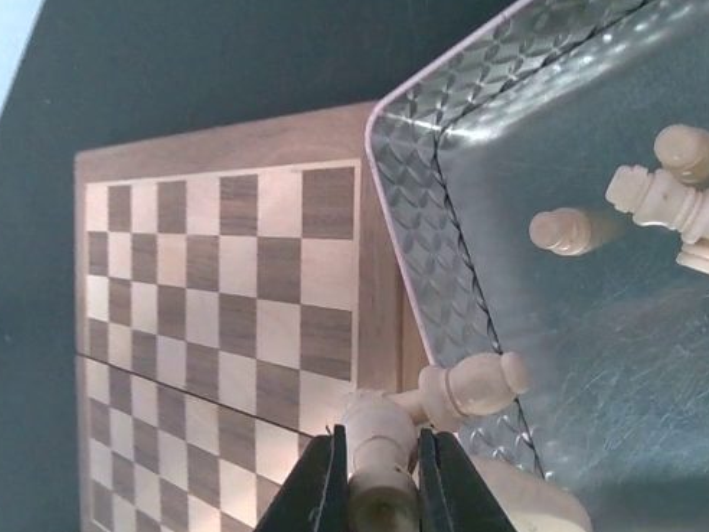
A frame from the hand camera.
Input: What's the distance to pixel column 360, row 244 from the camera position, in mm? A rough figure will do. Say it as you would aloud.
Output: Two hundred thirty-two millimetres
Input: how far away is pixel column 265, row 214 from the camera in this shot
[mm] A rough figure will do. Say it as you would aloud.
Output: Two hundred seventy-one millimetres
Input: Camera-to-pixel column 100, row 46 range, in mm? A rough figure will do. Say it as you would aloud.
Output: Four hundred twenty-eight millimetres
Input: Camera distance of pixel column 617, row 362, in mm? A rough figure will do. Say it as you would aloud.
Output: One hundred eighty-seven millimetres
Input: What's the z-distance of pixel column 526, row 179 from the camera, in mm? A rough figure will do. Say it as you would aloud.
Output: Two hundred five millimetres
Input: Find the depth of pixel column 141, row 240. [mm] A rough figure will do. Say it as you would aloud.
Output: Three hundred forty-eight millimetres
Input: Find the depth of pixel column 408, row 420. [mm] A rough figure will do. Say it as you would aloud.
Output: One hundred nine millimetres
